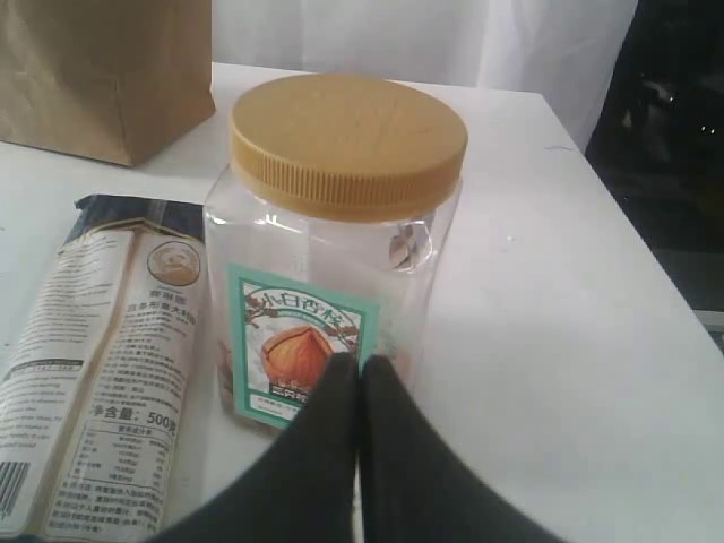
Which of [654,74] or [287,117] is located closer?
[287,117]

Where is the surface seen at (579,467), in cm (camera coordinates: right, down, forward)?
(11.2, 11.2, 28.7)

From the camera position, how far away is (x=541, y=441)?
0.975 feet

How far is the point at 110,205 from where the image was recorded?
1.242ft

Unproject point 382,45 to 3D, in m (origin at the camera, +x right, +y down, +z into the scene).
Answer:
(0.029, -0.262, 0.725)

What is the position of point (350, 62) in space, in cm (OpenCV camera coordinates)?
(-1.4, -24.5, 73.8)

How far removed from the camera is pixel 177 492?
255 millimetres

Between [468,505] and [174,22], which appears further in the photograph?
[174,22]

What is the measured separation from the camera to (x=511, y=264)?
0.421 metres

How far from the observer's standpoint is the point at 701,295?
1663 millimetres

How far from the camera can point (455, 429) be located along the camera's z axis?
0.980 ft

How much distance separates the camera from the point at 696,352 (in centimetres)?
36.0

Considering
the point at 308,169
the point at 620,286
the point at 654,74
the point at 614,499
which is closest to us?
the point at 308,169

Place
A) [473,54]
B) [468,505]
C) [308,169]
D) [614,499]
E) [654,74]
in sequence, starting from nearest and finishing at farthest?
[468,505] → [308,169] → [614,499] → [473,54] → [654,74]

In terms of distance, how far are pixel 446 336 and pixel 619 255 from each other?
0.591 ft

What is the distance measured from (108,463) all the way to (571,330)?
0.917 feet

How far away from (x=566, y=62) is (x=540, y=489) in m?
0.601

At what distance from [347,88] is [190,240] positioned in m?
0.185

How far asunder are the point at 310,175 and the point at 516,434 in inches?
7.99

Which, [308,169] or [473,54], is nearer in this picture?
[308,169]

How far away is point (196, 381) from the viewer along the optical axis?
0.304 meters

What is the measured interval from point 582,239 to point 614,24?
390 mm

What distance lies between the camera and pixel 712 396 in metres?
0.331
